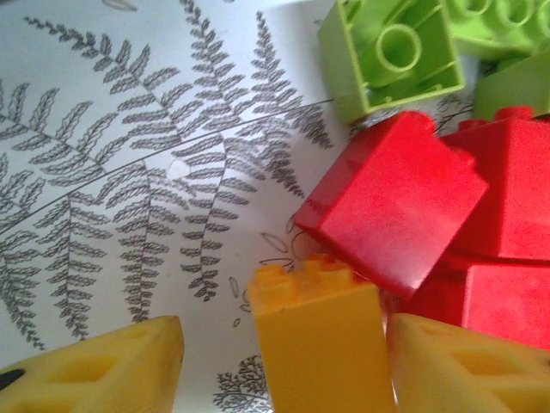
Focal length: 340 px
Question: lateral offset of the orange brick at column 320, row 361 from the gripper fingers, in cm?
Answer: right 0.8 cm

